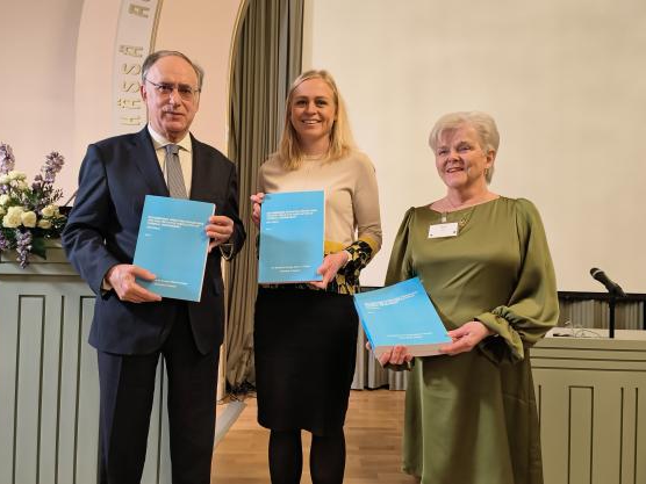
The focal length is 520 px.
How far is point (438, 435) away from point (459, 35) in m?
3.79

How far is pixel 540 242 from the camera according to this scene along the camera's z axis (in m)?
1.43

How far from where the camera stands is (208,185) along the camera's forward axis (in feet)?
4.76

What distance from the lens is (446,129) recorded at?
1.49 m

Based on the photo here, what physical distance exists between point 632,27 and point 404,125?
2.01 meters

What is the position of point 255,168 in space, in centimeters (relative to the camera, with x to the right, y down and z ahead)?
(-57, -61, 433)

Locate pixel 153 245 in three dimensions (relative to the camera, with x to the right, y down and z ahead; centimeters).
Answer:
(-42, 1, 129)

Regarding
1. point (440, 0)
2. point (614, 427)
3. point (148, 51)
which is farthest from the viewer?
point (440, 0)

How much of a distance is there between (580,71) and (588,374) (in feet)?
10.7

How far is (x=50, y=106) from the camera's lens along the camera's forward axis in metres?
4.31

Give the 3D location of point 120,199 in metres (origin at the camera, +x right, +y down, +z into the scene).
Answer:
(-0.53, -0.11, 1.35)

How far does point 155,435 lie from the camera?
1.89 metres

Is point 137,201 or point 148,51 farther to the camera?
point 148,51

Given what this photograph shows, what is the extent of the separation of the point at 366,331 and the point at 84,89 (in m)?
3.33

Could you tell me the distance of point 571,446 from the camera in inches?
75.3

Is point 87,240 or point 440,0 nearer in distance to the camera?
point 87,240

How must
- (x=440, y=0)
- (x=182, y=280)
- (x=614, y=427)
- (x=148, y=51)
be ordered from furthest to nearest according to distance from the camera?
(x=440, y=0) → (x=148, y=51) → (x=614, y=427) → (x=182, y=280)

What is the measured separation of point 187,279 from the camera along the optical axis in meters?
1.30

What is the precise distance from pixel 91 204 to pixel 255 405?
2859mm

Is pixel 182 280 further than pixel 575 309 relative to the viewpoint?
No

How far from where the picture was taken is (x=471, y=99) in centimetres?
436

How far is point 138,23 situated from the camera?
12.0 feet

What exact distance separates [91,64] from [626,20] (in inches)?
167
